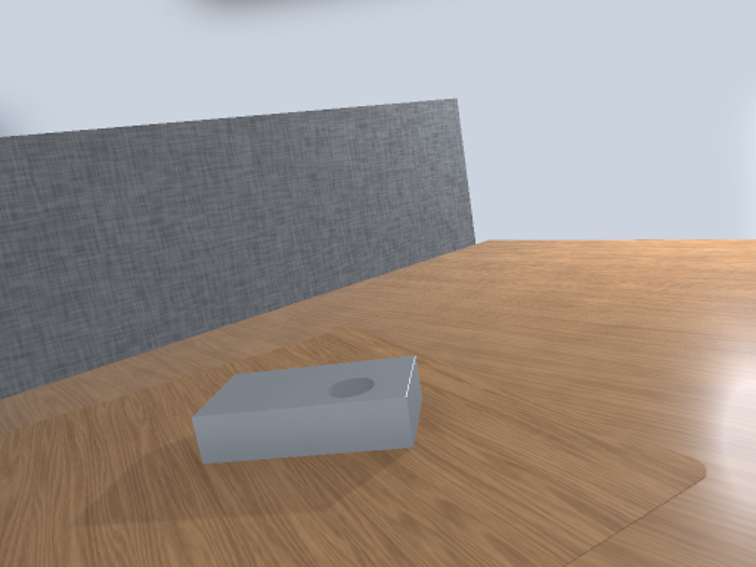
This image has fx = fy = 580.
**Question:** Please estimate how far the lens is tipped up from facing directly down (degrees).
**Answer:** 78 degrees.

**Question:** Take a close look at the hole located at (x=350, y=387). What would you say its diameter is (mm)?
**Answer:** 40 millimetres.

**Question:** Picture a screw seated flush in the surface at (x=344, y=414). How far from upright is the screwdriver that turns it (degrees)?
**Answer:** 90 degrees.

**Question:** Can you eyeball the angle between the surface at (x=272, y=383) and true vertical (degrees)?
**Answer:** 90 degrees.

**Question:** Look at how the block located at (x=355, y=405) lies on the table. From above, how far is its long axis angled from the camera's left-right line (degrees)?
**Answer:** 8 degrees.

